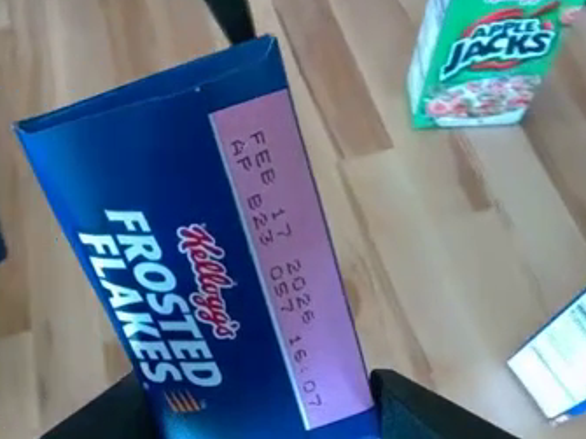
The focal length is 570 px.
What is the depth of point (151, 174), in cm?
8.4
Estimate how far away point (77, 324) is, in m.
0.361
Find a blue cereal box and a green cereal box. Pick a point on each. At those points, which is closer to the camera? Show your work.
Blue cereal box: pixel (170, 161), depth ≈ 8.3 cm
Green cereal box: pixel (492, 23), depth ≈ 31.6 cm
Compare the depths: 8.3 < 31.6
Closer to the camera: blue cereal box
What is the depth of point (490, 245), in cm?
35.6
